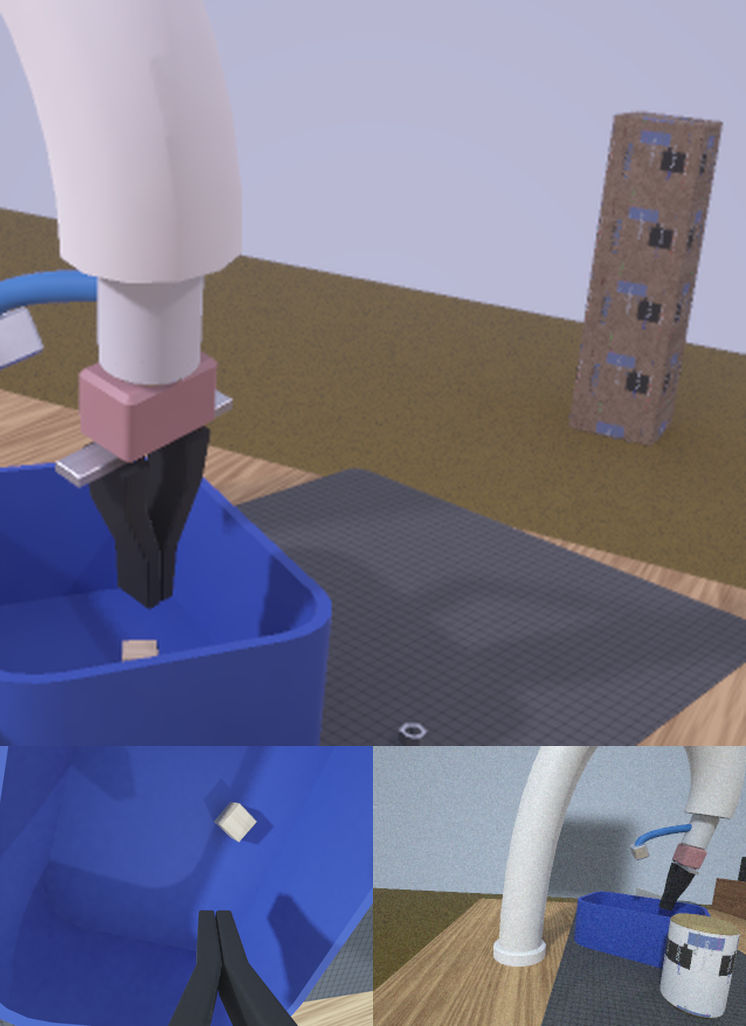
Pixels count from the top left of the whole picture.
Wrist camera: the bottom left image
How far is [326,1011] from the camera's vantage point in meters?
0.32

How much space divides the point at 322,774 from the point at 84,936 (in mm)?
221

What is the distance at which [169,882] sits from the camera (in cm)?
19.7

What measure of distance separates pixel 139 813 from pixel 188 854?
4.8 cm

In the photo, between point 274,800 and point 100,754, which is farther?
point 274,800

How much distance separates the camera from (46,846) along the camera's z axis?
0.502 ft

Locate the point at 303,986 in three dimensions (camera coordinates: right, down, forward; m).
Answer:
(0.072, 0.062, 0.149)

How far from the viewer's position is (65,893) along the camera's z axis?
183 millimetres

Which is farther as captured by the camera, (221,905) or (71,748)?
(221,905)

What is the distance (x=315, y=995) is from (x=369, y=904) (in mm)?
217

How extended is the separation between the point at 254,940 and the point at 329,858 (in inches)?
3.40

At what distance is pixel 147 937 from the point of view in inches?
8.38

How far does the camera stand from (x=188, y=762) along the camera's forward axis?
0.540 ft

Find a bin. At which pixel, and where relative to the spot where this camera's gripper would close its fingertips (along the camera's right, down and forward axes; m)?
[163, 858], offset (-0.031, -0.042, 0.065)

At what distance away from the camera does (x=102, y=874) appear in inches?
7.19

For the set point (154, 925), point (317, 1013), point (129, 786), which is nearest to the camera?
point (129, 786)

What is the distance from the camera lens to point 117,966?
172mm

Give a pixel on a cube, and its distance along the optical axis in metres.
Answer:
[235,821], 0.168 metres

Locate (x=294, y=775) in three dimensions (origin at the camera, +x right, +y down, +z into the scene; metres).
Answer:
(0.082, -0.083, 0.183)
